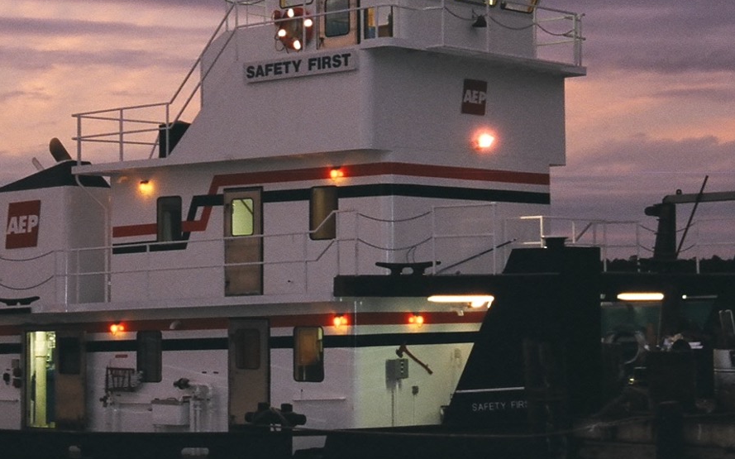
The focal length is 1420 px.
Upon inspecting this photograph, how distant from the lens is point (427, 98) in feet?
59.5

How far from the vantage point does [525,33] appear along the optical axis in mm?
19898

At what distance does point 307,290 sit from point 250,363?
4.00ft

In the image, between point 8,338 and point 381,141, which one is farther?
point 8,338

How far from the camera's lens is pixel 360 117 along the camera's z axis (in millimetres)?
17445

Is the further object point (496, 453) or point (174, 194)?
point (174, 194)

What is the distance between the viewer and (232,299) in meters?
17.5

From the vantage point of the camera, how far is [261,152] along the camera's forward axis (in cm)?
1820

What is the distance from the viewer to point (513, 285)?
54.6 ft

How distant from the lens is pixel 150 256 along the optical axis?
19347 mm

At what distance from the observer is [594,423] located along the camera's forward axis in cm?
1583

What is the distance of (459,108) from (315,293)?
131 inches

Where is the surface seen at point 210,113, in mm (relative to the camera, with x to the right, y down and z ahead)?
(-2095, -1543, 18803)

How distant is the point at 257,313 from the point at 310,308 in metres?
0.81

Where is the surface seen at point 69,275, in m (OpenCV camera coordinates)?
(-4.09, 0.64, 19.35)

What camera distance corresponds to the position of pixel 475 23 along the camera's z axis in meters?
18.8

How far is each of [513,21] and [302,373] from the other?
19.2 ft

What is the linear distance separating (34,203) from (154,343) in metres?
3.20

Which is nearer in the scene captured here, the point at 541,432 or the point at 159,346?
the point at 541,432

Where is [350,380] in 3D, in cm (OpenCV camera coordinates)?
(-20, 179, 1699)

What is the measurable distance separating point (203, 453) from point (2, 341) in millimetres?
5294
